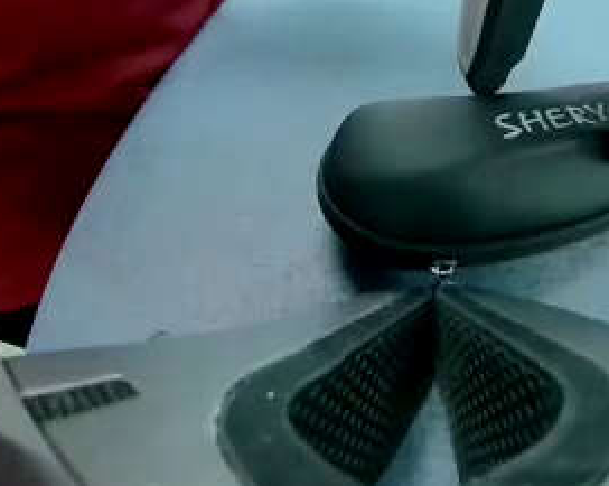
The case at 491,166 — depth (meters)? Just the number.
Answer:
0.085
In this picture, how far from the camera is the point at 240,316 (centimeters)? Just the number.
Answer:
15.2
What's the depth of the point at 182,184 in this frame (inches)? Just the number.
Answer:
7.5
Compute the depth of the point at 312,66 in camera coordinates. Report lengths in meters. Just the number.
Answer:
0.227
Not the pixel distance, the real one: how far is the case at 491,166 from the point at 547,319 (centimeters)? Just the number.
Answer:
4.5
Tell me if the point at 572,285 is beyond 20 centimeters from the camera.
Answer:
no
